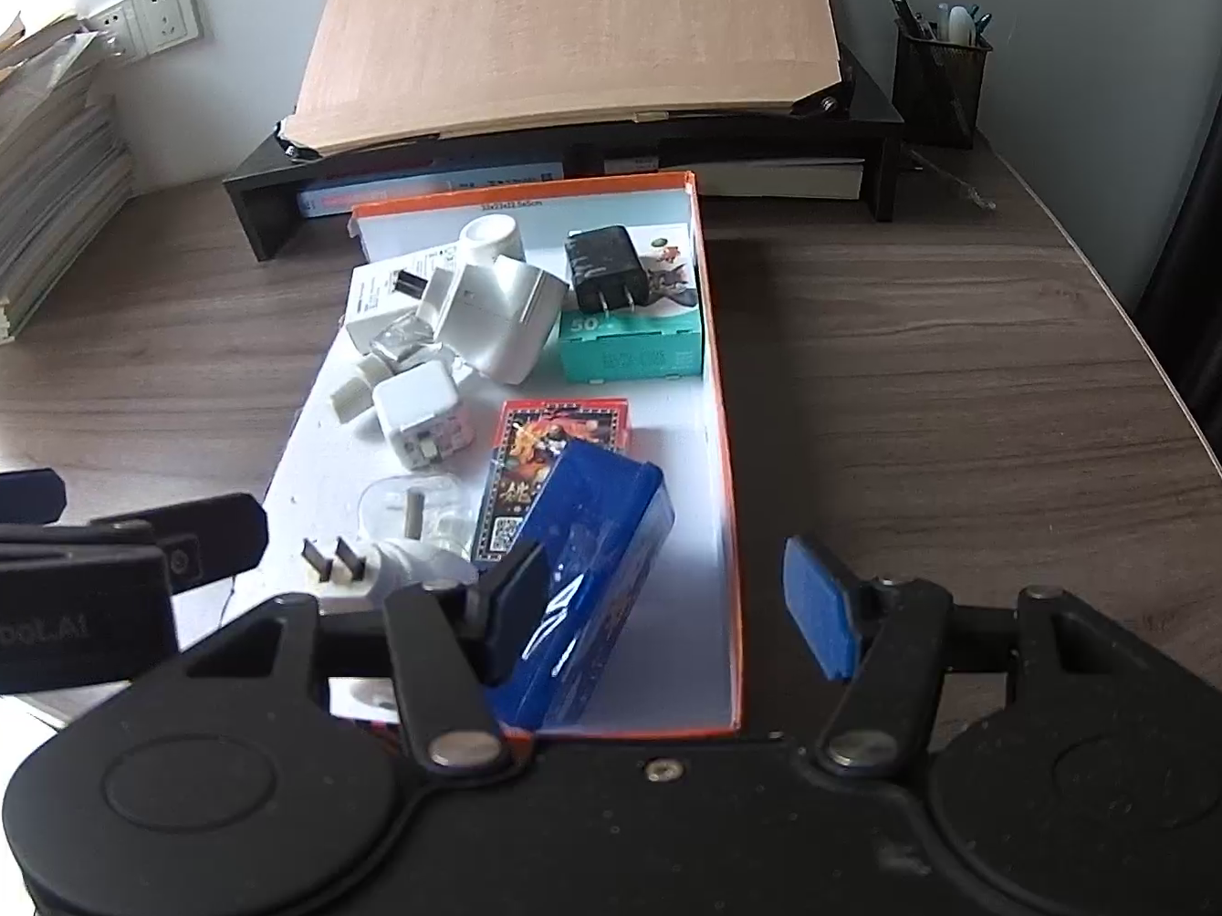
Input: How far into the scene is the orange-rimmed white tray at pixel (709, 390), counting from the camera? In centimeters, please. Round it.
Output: 29
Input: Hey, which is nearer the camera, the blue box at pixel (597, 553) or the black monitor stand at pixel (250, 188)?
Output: blue box
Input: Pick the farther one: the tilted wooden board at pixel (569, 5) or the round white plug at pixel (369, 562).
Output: tilted wooden board
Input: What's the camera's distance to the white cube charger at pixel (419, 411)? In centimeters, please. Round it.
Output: 30
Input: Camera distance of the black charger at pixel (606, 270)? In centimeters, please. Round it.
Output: 32
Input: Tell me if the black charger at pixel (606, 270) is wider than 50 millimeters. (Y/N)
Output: N.
